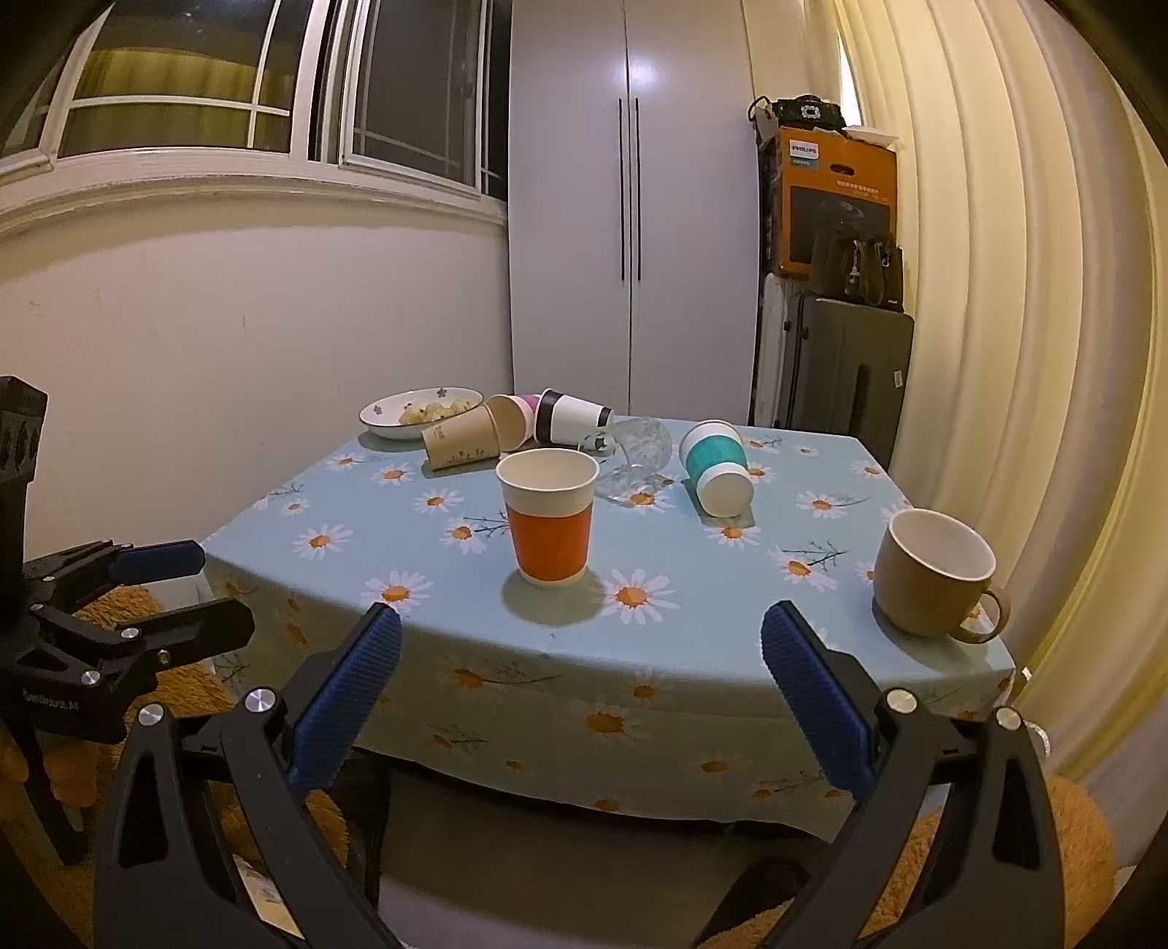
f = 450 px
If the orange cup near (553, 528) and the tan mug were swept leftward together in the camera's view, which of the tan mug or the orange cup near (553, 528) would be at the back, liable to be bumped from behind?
The tan mug.
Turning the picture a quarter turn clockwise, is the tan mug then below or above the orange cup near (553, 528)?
Below.
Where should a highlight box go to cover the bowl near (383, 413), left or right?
Left.
